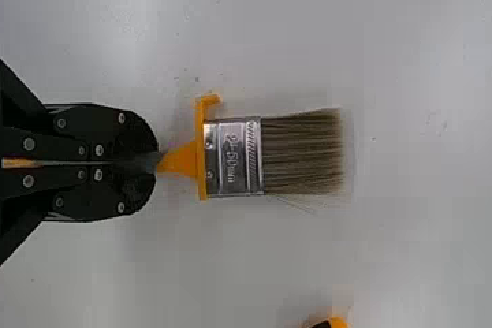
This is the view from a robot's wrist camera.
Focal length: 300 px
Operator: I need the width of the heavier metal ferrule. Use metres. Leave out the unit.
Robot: 0.034
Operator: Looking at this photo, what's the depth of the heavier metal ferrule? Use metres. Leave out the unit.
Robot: 0.180
